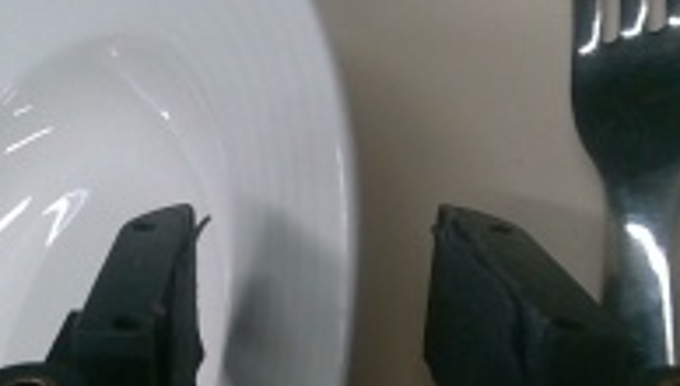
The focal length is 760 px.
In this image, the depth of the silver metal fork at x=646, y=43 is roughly 5 in.
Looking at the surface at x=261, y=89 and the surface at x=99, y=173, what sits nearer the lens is the surface at x=261, y=89.
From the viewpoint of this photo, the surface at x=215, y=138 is 5 in away.
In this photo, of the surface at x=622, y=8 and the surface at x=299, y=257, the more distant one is the surface at x=622, y=8.
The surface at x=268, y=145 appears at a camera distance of 4 in.
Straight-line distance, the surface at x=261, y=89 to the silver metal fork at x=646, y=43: 2 in.
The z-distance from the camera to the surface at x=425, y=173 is 5 in.
